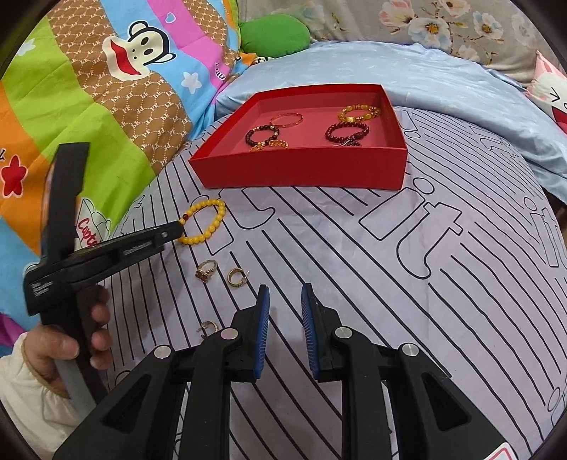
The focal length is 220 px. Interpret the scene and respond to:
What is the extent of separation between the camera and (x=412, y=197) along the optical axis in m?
0.190

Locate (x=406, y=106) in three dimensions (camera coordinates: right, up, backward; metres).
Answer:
(0.228, 0.246, -0.310)

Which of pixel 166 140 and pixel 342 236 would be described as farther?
pixel 166 140

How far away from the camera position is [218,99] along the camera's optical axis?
0.454 meters

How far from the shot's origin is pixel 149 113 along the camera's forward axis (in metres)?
0.326

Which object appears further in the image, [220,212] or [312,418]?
[220,212]

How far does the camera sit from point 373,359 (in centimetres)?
6.1

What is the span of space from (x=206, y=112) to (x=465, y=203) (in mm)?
550

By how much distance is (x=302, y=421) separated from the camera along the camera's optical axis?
10.8 centimetres

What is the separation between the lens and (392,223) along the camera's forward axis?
0.589 ft

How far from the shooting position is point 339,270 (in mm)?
168

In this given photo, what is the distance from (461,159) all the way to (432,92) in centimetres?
20.7

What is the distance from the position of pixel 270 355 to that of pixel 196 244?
0.458 feet

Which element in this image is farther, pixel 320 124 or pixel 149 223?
pixel 320 124

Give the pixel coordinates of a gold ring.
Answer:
(206, 269)

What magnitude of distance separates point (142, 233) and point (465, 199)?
29.9 cm

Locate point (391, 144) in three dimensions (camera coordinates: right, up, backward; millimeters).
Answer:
(132, 116, -230)

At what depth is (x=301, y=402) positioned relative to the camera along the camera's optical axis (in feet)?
0.383
